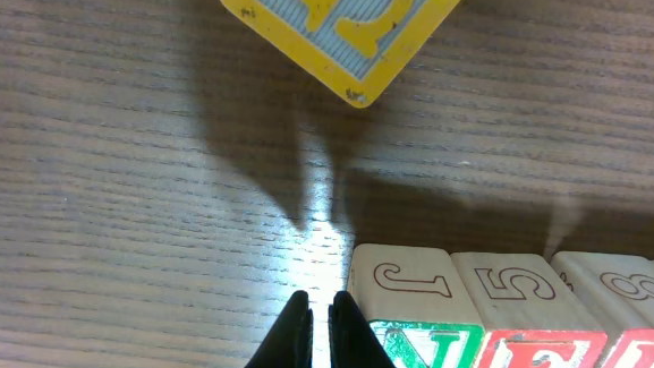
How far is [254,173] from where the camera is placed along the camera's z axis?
0.333ft

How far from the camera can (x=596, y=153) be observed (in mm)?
101

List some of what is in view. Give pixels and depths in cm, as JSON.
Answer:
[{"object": "yellow cube", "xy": [342, 23], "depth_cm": 5.6}]

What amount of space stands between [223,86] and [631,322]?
0.114m

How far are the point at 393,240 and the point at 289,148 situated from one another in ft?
0.141

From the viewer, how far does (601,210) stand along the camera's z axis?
11.0 cm

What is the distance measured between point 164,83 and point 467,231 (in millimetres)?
94

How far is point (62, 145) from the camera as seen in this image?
9.6 cm

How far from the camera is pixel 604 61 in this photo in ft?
0.295

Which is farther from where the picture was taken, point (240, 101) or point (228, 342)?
point (228, 342)

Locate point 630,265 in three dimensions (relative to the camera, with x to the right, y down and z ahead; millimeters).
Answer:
(91, 24, 111)

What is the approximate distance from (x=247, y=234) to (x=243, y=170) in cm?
2.2

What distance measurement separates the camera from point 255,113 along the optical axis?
0.308ft

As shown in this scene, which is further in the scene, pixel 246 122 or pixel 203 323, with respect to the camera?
pixel 203 323

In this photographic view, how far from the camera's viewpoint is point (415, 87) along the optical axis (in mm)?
91

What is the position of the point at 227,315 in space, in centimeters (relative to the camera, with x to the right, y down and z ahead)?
(-3.4, 4.5, 12.6)

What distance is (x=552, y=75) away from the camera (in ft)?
0.299

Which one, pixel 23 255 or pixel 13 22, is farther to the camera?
pixel 23 255
